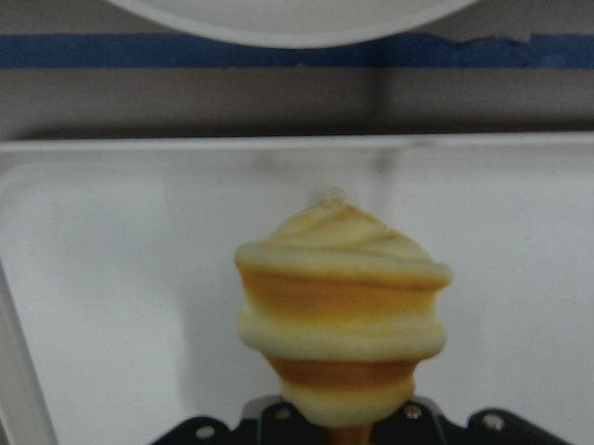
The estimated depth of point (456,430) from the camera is 4.1 inches.
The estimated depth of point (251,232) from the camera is 6.2 inches.
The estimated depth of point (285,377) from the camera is 4.3 inches.
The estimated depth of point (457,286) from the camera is 6.5 inches.
